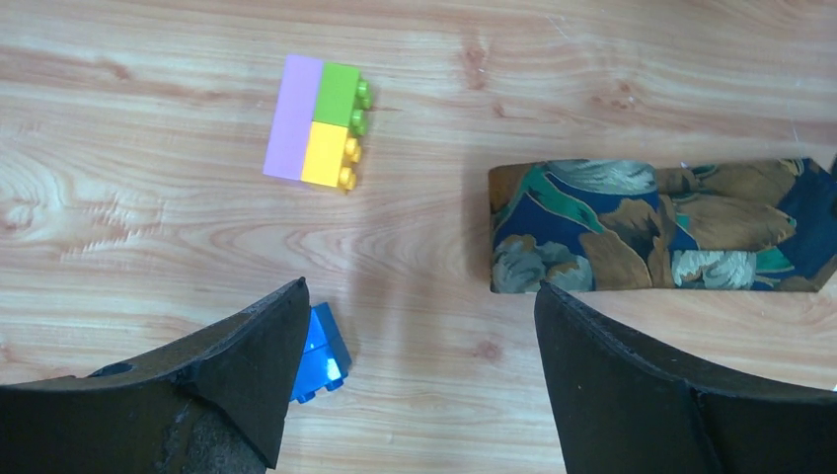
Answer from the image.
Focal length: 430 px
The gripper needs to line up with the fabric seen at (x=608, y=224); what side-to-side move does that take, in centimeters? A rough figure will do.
Close to 8cm to the right.
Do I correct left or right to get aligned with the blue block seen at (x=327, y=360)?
Looks like left.
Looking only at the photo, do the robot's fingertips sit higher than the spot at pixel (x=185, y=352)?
Yes.
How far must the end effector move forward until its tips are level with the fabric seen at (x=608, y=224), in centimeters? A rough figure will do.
It's 4cm.
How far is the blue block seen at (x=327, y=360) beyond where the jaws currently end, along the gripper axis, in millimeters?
7mm from the fingertips.
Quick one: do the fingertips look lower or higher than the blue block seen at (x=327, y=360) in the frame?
In the frame, the fingertips appear higher than the blue block seen at (x=327, y=360).
